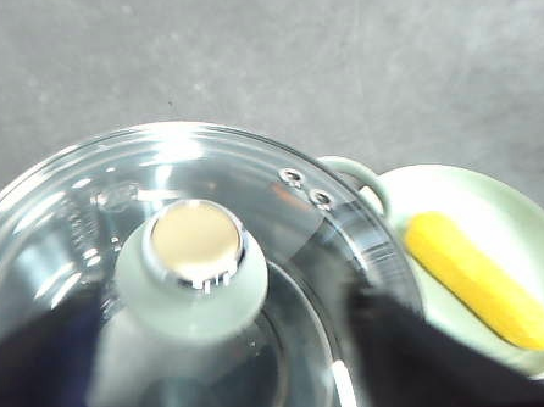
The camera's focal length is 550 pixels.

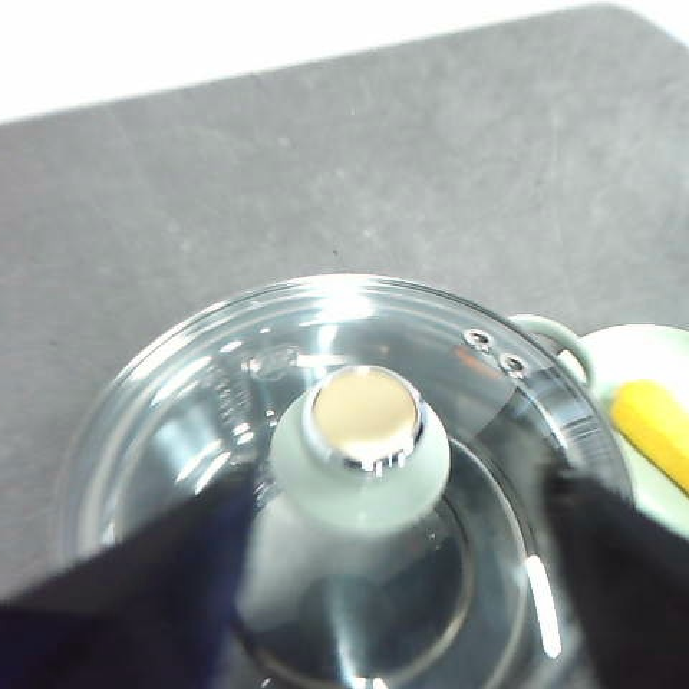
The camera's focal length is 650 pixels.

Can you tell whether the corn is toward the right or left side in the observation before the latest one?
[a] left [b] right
b
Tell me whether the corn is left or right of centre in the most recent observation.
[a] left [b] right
b
